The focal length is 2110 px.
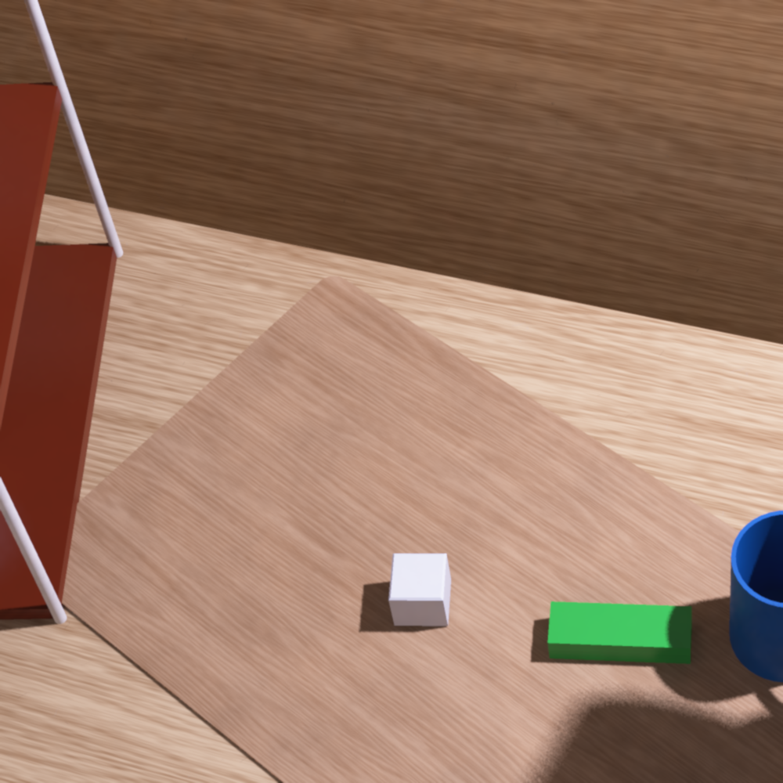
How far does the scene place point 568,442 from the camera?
154.9 cm

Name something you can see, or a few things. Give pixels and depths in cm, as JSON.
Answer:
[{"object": "cube", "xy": [420, 589], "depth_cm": 144.5}]

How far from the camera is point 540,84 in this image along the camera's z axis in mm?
1699

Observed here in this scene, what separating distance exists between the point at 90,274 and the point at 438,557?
41.2 cm

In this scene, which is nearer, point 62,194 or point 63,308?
point 63,308

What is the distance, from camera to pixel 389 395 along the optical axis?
1594 millimetres

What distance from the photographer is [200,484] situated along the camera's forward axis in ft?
5.136

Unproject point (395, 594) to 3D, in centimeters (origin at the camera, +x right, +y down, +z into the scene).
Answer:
(0.2, 13.9, 144.5)

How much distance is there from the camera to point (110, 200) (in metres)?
2.043

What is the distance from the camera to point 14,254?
145.9cm

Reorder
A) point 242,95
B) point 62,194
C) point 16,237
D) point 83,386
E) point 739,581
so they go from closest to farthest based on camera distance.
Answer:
1. point 739,581
2. point 16,237
3. point 83,386
4. point 242,95
5. point 62,194

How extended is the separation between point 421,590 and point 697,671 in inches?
7.66

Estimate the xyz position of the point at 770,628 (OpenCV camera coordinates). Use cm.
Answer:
(24.5, 15.3, 136.1)

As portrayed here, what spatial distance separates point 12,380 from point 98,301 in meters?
0.096

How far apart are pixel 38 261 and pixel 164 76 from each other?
0.817 feet

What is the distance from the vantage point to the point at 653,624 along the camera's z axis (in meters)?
1.426

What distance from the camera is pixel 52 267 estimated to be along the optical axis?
5.562 feet
